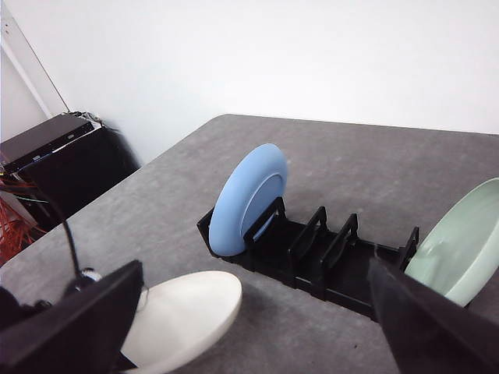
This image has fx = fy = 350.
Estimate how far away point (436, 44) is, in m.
0.67
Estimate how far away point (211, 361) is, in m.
0.47
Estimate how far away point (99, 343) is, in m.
0.09
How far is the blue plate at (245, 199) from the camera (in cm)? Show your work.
Physical size ≈ 19.0 cm
Opposite edges: (210, 251), (281, 150)
Size in the image = √((281 − 210)² + (251 − 150)²) = 123 px
Distance from the camera = focal length × physical size / size in the image = 350 × 19.0 / 123 = 54.1 cm
